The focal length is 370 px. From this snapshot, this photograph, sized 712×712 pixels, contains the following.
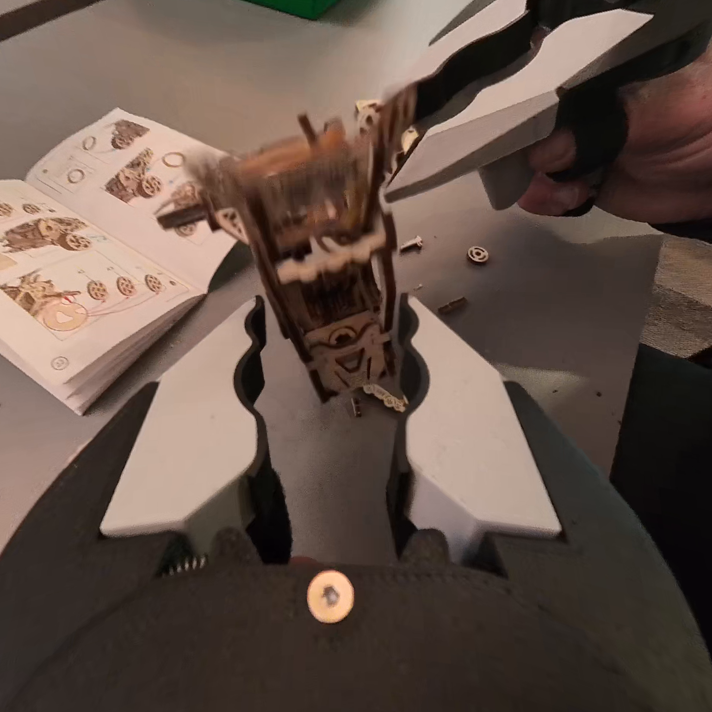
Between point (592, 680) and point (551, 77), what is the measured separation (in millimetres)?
161

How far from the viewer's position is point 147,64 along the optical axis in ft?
1.020

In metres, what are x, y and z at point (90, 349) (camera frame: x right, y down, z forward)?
(-0.124, -0.004, 0.166)

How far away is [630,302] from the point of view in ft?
0.789

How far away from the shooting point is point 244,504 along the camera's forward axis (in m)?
0.071

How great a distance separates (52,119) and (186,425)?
342 mm

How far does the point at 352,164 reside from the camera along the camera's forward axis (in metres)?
0.101

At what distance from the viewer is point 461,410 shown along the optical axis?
0.086 meters

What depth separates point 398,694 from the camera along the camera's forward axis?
0.044 m

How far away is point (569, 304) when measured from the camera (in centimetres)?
23.5

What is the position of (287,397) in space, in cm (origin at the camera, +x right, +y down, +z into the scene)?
(-3.6, 2.0, 19.0)

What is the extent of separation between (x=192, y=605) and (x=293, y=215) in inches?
3.57

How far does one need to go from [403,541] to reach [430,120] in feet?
0.620

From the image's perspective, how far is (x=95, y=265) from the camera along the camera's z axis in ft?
0.628

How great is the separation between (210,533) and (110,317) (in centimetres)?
15.6

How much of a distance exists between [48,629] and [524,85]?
18.5 centimetres

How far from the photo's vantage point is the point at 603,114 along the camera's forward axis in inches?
5.49

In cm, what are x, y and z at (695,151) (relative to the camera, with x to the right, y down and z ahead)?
(14.5, -8.9, 16.6)
